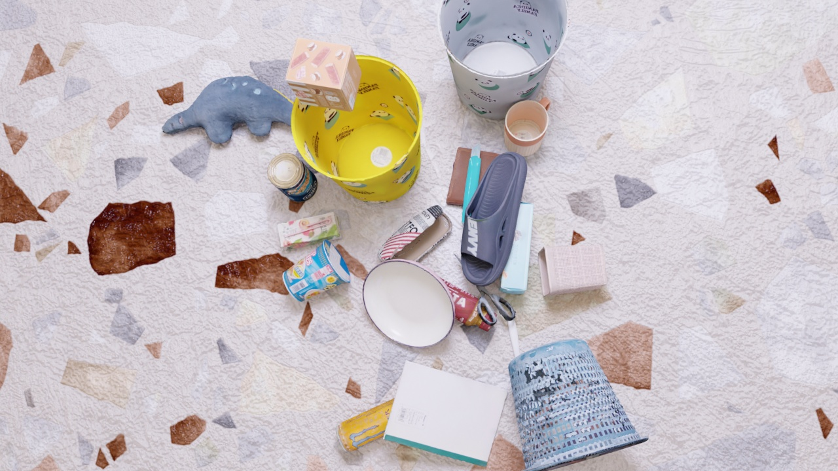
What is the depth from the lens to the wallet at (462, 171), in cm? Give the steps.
Opposite edges: (471, 149), (458, 206)
Physical size across the line of sight ≈ 12.1 cm
Size in pixels = sqrt((471 - 458)^2 + (206 - 149)^2) = 58 px
Focal length ≈ 600 px
Depth = focal length * physical size / size in pixels = 600 * 12.1 / 58 = 125.2 cm
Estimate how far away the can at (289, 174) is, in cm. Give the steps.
Opposite edges: (272, 159), (313, 195)
Physical size across the line of sight ≈ 11.3 cm
Size in pixels = sqrt((313 - 272)^2 + (195 - 159)^2) = 55 px
Depth = focal length * physical size / size in pixels = 600 * 11.3 / 55 = 123.3 cm
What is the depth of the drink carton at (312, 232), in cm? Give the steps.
Opposite edges: (278, 237), (338, 224)
Physical size across the line of sight ≈ 12.6 cm
Size in pixels = sqrt((338 - 278)^2 + (237 - 224)^2) = 61 px
Depth = focal length * physical size / size in pixels = 600 * 12.6 / 61 = 123.9 cm
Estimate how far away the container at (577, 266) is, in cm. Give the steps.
Opposite edges: (540, 271), (604, 263)
Physical size across the line of sight ≈ 12.5 cm
Size in pixels = sqrt((604 - 540)^2 + (271 - 263)^2) = 64 px
Depth = focal length * physical size / size in pixels = 600 * 12.5 / 64 = 117.2 cm
